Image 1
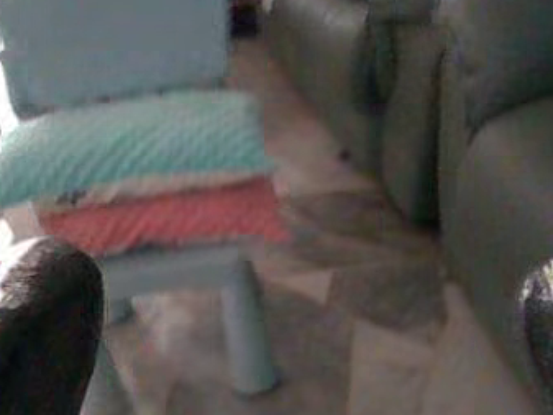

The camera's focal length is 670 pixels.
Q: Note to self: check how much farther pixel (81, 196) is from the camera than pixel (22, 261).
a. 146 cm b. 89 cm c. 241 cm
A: b
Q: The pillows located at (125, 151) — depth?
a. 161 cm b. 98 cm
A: b
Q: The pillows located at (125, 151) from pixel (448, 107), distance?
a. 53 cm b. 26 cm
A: a
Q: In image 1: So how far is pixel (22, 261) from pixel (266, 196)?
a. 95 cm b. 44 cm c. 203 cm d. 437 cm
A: a
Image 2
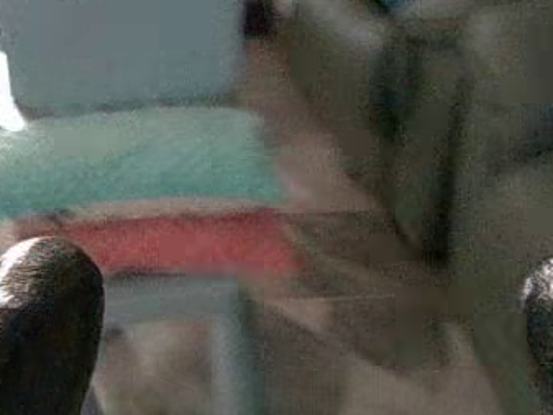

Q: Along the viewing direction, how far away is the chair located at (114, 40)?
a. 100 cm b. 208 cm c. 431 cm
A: a
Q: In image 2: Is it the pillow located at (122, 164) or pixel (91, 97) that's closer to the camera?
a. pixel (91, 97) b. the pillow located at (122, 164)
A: b
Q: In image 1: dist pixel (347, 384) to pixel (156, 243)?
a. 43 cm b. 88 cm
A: a
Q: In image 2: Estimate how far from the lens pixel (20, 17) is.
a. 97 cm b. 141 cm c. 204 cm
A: a
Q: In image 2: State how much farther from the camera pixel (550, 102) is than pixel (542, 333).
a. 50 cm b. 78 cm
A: b
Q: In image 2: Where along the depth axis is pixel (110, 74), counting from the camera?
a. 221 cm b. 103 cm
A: b
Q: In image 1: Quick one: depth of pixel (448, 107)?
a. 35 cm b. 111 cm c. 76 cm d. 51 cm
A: b
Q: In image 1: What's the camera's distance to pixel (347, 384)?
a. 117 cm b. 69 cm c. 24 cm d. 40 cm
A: a
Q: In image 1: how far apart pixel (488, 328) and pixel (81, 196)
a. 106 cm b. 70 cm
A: b
